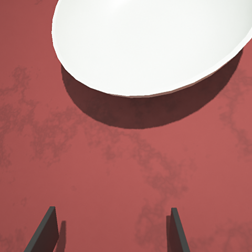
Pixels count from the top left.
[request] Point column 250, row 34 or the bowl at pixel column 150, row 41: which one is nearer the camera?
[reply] Point column 250, row 34
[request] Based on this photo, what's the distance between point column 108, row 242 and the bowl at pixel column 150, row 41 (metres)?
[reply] Approx. 0.16 m
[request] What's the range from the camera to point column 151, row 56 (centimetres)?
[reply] Approx. 16 cm
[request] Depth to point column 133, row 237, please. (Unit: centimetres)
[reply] Approx. 13 cm
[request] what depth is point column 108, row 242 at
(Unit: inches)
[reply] Approx. 5 in
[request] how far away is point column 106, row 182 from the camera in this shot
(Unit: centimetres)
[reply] Approx. 15 cm
